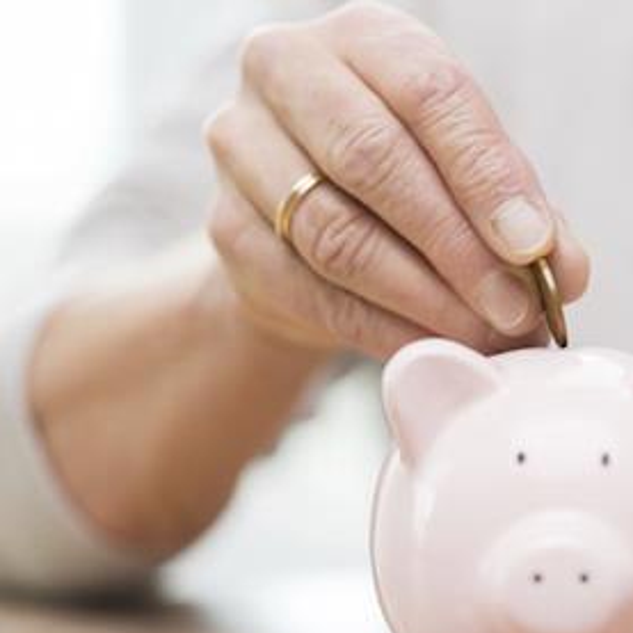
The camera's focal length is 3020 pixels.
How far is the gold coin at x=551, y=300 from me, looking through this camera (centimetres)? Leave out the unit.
64.7
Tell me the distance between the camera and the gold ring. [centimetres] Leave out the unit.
69.4
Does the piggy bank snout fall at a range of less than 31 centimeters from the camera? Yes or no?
No.
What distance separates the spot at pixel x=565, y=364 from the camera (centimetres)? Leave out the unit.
60.7
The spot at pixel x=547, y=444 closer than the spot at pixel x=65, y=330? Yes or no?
Yes.
